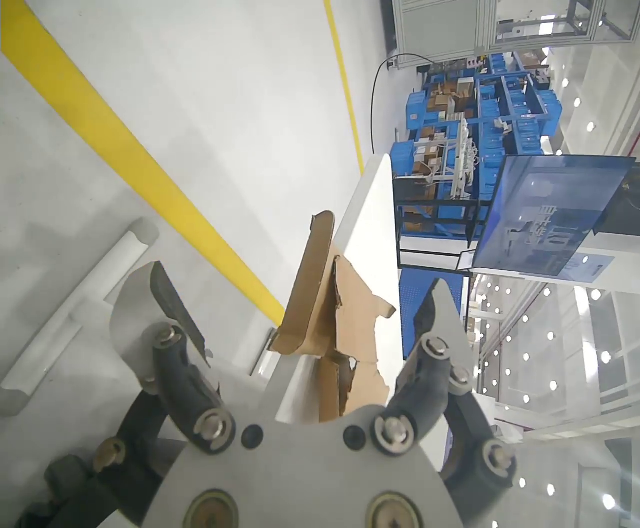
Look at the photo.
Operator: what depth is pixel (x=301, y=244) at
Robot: I'd estimate 51.3 in.
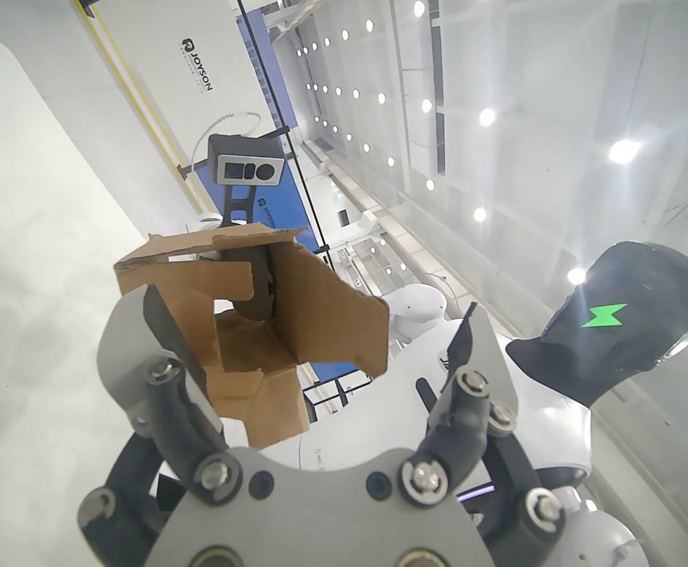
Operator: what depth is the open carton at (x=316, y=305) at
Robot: I'd estimate 5.5 in.
